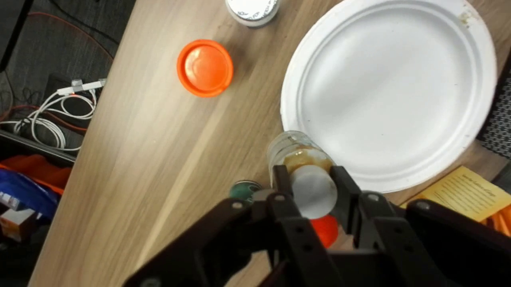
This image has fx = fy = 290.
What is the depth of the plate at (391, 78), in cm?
29.8
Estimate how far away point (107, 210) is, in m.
0.379
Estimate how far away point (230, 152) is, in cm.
34.9
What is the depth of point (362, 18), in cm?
27.9
